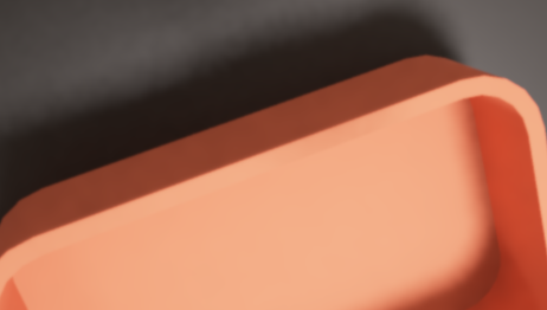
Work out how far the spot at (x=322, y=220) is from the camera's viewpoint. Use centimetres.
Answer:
15.9
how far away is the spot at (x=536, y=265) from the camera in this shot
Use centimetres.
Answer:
15.8
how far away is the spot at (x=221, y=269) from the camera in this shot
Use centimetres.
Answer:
15.7
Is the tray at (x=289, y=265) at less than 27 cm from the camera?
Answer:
Yes
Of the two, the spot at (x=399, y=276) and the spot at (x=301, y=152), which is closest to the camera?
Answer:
spot at (x=301, y=152)
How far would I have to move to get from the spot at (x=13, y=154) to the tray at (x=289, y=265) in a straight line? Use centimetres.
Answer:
6.5
